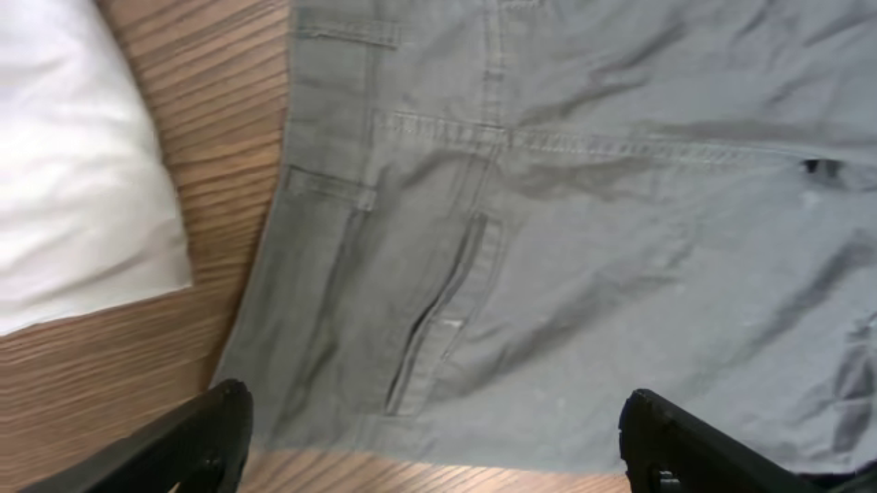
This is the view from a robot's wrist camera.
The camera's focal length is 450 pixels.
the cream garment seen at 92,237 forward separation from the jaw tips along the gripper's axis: 0.087 meters
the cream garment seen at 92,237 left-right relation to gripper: left
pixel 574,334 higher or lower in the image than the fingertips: higher
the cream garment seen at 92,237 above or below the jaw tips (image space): above
